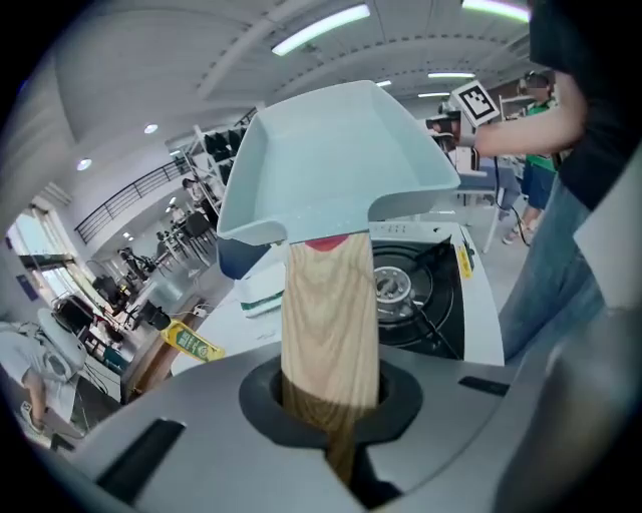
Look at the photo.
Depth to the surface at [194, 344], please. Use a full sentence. Along the camera's viewing axis, the surface at [194, 344] is 224 mm out.
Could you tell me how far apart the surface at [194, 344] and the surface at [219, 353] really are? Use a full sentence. Between the surface at [194, 344] and the surface at [219, 353], the distance is 69 mm.
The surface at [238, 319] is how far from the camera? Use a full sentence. In this image, the depth of the surface at [238, 319] is roughly 368 mm.
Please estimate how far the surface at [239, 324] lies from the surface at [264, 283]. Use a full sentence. From the surface at [239, 324] to the surface at [264, 283] it is 145 mm.
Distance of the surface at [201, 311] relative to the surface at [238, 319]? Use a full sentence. The straight-line distance between the surface at [238, 319] and the surface at [201, 311] is 1835 mm.
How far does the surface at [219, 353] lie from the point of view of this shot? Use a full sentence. As far as I can tell, the surface at [219, 353] is 272 mm from the camera.
